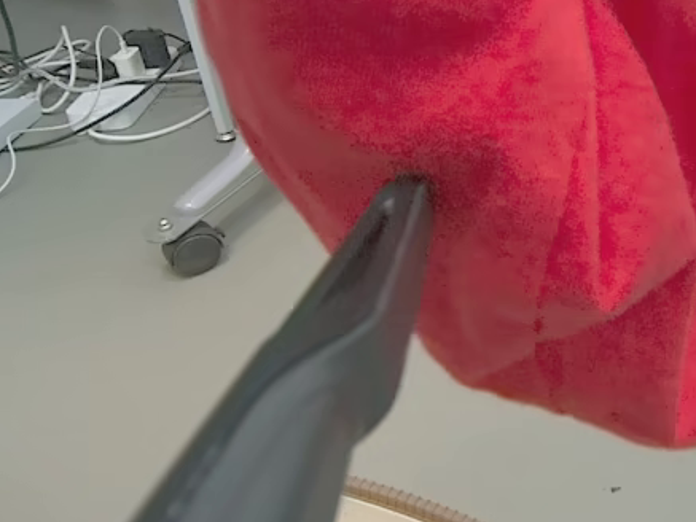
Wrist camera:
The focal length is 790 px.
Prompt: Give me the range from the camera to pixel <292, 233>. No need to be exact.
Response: 40 in

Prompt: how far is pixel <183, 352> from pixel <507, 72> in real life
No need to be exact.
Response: 32 in

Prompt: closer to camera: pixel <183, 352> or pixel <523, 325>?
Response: pixel <523, 325>

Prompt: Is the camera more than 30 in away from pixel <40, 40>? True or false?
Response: true

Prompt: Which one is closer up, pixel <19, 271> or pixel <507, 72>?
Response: pixel <507, 72>

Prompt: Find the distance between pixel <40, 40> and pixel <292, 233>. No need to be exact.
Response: 39 in

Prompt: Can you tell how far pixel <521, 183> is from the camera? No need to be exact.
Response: 4 in

